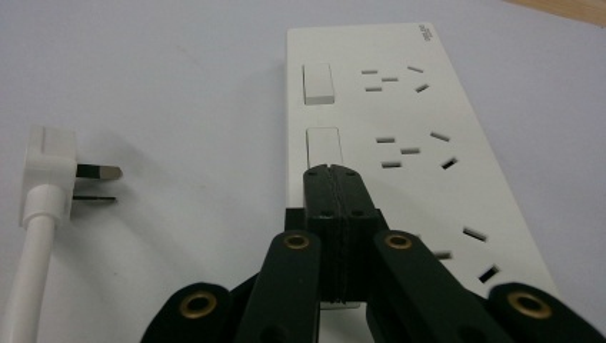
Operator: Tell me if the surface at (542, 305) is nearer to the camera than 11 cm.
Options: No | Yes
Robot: Yes
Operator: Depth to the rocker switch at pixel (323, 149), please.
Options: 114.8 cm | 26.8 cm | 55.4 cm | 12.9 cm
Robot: 12.9 cm
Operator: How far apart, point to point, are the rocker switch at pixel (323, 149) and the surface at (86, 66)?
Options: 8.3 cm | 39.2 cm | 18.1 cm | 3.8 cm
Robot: 18.1 cm
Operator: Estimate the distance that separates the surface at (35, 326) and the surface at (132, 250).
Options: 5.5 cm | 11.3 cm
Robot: 5.5 cm
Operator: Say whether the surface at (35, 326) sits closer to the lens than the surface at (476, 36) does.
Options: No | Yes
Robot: Yes
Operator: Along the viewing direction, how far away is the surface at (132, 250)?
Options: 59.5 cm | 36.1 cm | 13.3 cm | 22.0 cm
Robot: 13.3 cm
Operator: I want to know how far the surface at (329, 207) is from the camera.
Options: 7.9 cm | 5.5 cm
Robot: 7.9 cm
